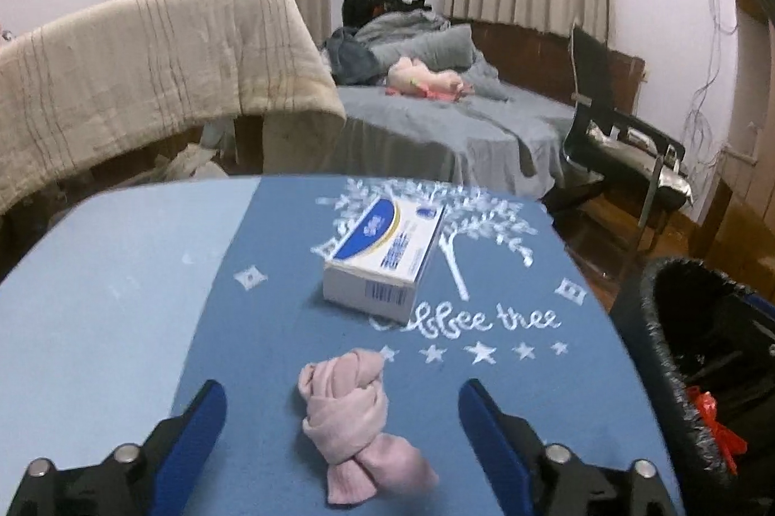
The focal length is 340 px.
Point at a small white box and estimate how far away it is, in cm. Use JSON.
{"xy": [373, 272], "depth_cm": 18.6}
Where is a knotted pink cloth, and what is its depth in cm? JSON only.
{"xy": [342, 390], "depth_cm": 13.1}
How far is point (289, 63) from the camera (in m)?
0.47
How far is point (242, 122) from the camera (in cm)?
59.3
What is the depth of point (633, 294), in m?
0.21
